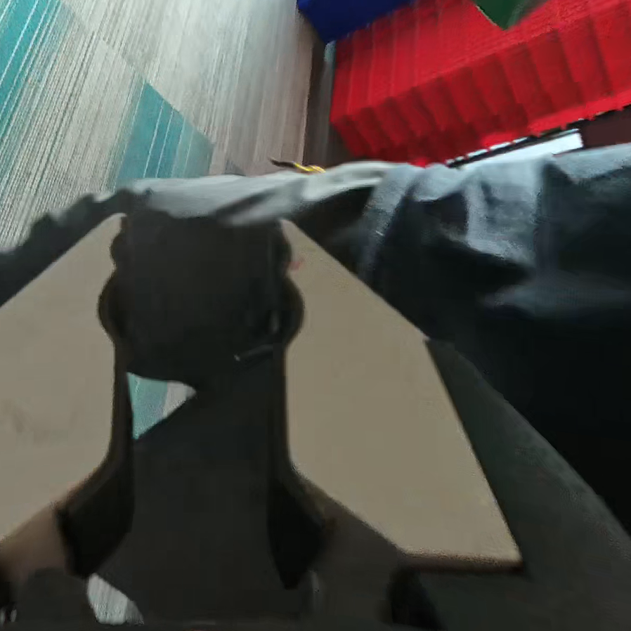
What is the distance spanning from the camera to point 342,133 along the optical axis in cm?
240.9

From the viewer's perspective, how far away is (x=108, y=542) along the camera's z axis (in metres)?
0.073

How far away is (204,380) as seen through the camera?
0.355m

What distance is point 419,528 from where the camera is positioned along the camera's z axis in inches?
2.78

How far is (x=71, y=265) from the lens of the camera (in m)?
0.104

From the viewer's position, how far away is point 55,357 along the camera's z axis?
0.274 feet

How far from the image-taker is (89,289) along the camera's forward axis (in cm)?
9.8

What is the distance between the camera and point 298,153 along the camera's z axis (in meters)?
2.082

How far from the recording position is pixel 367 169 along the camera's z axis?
40.9 centimetres
